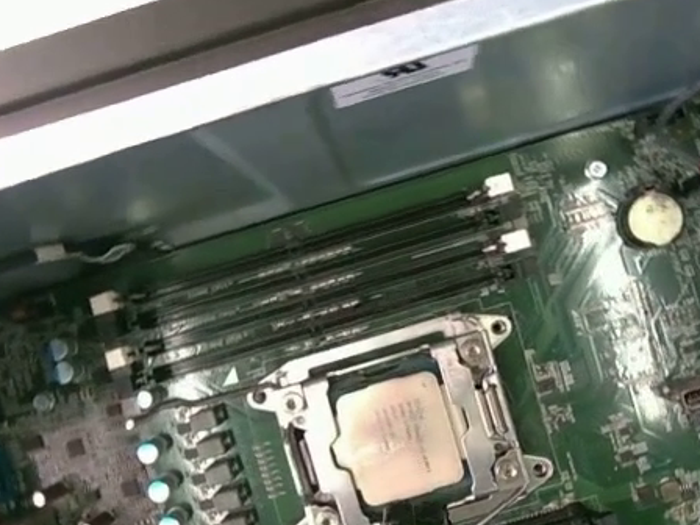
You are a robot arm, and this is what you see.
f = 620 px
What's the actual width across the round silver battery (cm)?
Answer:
2.2 centimetres.
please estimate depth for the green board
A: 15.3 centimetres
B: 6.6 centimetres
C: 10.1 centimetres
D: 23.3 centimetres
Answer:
D: 23.3 centimetres
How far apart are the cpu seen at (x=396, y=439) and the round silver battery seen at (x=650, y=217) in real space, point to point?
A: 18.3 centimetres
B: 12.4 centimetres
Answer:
B: 12.4 centimetres
